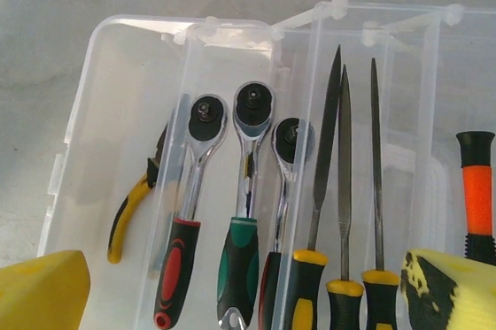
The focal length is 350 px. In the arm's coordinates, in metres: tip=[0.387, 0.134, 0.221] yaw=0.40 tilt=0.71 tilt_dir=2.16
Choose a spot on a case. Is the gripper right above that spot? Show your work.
Case: at (74, 127)
Where the gripper would land: (275, 242)
Offset right in the image: about -0.154 m
Offset up in the image: about 0.086 m
Image right, in the arm's axes = (cos(yaw), sin(yaw)) = (cos(0.40), sin(0.40)) = (0.921, 0.389)
Image up, in the arm's axes = (-sin(yaw), cos(yaw)) = (-0.389, 0.921)
Move = offset right * image right + offset up * image up = -0.154 * (0.921, 0.389) + 0.086 * (-0.389, 0.921) = (-0.175, 0.019) m
New position = tip + move = (0.387, 0.134) + (-0.175, 0.019) = (0.212, 0.153) m
Distance to move = sqrt((-0.175)^2 + 0.019^2) = 0.176 m
Lined up (within 0.02 m)? 0.176 >= 0.02, so no
